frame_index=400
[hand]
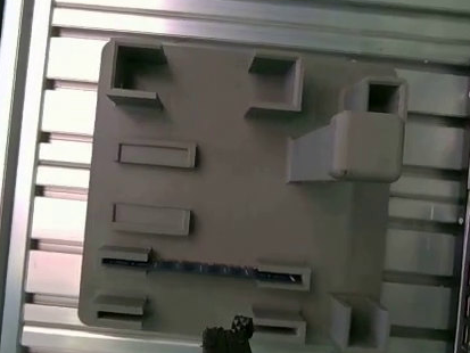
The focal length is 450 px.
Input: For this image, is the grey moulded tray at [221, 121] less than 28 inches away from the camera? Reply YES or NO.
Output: YES
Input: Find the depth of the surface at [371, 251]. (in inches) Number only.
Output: 13.3
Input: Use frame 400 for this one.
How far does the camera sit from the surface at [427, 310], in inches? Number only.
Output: 13.6
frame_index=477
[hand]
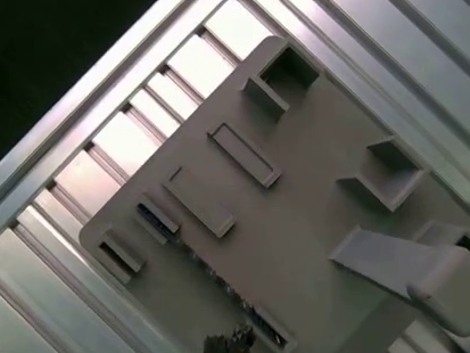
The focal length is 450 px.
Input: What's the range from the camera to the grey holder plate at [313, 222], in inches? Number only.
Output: 13.0
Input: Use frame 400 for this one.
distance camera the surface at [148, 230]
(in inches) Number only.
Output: 12.3
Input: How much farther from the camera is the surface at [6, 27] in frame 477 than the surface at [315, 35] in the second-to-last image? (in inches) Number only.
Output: 30.2
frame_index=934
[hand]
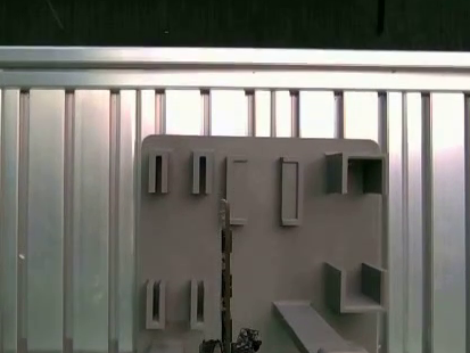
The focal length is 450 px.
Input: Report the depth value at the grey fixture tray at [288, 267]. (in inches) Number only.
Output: 15.6
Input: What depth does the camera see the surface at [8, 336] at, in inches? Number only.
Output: 14.8
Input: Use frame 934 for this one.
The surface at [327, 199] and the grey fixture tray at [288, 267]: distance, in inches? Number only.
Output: 2.7
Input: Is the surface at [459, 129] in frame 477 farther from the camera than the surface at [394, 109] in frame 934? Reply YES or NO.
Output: NO
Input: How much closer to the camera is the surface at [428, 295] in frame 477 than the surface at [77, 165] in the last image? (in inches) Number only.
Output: 7.5
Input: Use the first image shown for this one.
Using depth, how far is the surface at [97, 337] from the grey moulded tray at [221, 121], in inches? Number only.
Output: 7.2
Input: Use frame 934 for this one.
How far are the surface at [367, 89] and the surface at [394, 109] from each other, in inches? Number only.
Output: 1.2
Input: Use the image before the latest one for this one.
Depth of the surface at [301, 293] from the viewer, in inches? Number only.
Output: 12.9
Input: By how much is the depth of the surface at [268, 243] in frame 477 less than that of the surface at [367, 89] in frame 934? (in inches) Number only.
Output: 3.4
